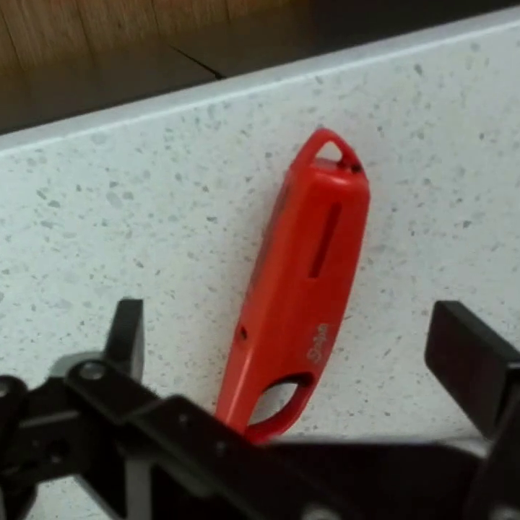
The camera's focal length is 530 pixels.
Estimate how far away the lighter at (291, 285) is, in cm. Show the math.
Real span ≈ 3.9 cm
Edges: (252, 273), (347, 303)
Apparent span = √((347 - 252)² + (303 - 273)²) = 100 px
Distance = focal length · real span / apparent span = 530 · 3.9 / 100 = 20.7 cm
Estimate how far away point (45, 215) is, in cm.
20.2
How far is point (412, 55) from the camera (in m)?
0.194
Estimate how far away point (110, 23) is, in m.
1.042
